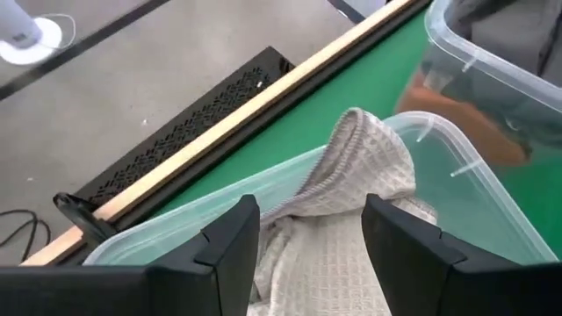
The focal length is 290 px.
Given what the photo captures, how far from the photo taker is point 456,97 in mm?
268

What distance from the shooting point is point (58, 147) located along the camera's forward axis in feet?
4.33

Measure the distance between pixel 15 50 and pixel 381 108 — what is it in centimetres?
199.0

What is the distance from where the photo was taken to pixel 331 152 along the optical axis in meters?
0.19

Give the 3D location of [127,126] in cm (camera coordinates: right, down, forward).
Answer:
(-74.8, -16.1, 135.7)

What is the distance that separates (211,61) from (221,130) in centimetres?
127.7

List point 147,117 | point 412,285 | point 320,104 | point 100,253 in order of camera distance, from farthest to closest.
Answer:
1. point 147,117
2. point 320,104
3. point 100,253
4. point 412,285

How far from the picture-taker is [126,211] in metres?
0.32

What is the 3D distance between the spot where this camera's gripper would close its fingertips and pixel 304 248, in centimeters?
9.6

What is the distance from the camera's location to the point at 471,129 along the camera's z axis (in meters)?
0.29

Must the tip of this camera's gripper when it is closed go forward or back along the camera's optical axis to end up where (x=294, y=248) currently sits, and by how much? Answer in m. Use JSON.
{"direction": "forward", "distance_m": 0.084}

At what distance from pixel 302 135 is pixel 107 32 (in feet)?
5.58

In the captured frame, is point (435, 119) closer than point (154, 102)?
Yes

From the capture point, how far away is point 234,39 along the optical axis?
1.54 m

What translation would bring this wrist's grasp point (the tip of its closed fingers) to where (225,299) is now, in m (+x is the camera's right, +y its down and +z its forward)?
(-0.023, 0.013, -0.045)

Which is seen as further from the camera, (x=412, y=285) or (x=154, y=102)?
(x=154, y=102)

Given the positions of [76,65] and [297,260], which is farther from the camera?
[76,65]

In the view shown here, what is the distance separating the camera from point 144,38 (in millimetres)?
1545

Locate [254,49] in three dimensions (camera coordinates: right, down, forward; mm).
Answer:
(-157, -592, 1516)

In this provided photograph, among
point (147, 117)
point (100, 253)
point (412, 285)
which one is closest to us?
point (412, 285)

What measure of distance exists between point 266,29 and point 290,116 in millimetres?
1376

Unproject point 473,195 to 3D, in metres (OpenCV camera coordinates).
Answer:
(0.129, 0.024, 0.191)

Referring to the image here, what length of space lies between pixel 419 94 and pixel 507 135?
9.0 centimetres

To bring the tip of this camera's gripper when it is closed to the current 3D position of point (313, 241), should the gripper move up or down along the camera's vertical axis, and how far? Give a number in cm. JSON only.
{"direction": "down", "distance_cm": 3.8}

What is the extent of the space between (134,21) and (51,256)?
167.6cm

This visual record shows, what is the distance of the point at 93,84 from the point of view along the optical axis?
144.0cm

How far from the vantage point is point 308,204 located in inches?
7.40
